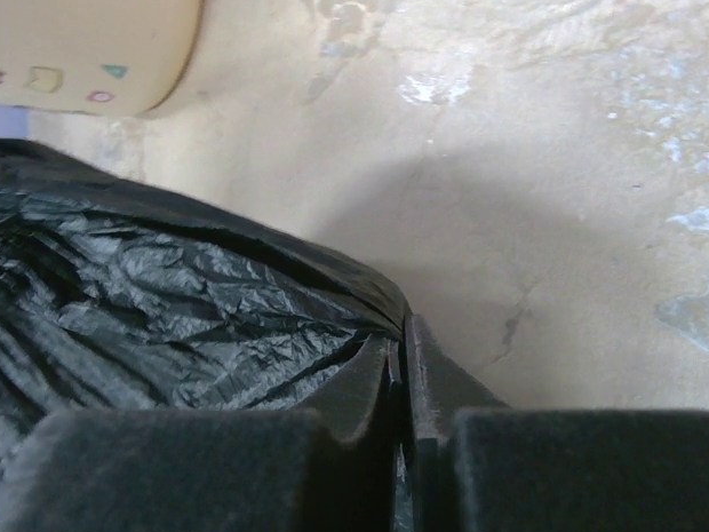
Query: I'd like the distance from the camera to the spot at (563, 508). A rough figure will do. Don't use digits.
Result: Twenty-nine millimetres.
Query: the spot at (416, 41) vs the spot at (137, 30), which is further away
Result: The spot at (137, 30).
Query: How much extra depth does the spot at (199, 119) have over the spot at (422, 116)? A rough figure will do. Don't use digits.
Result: One hundred forty-five millimetres.
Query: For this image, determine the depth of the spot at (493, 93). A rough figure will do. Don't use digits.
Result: Two hundred thirty-two millimetres.
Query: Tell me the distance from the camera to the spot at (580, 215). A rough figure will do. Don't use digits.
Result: Two hundred seven millimetres.
